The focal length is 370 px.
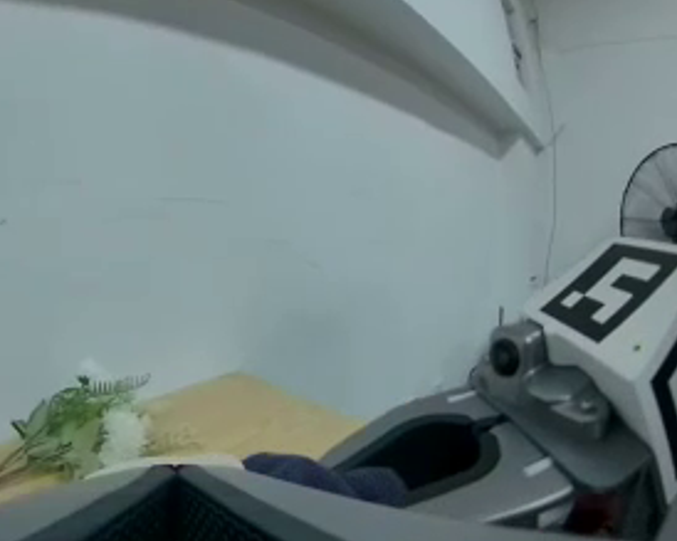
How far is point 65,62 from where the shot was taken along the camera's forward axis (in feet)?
1.174

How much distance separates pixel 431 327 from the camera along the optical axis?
53.10 inches

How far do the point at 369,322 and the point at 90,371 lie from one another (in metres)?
0.741

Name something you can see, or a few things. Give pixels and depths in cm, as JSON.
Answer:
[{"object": "cloth", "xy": [315, 470], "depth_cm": 13.1}]

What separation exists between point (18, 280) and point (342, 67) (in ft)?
2.654

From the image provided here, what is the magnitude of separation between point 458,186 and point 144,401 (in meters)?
1.330

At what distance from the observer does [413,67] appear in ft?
3.730

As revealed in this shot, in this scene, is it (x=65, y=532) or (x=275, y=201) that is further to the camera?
(x=275, y=201)

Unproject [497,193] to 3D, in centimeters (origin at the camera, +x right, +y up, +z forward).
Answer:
(80.6, 37.5, 195.4)

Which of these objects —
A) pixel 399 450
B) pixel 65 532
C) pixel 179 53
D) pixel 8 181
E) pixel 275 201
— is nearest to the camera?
pixel 65 532

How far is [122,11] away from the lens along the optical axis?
0.415 m

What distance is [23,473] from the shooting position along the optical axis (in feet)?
0.888

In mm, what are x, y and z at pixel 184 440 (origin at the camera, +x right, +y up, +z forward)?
(-178, -215, 406)

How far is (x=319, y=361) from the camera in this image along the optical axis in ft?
2.750

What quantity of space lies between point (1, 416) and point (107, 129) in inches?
16.39

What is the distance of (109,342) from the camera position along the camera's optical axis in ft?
1.430

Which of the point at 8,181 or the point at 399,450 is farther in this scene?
the point at 8,181

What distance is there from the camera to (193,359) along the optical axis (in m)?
0.558
